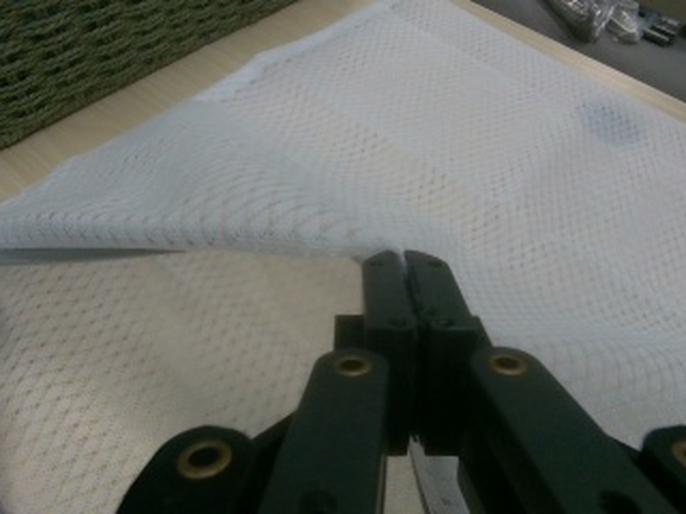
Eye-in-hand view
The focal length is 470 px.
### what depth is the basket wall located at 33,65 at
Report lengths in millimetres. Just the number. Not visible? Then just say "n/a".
249

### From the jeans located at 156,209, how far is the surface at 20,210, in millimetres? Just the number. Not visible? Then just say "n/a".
n/a

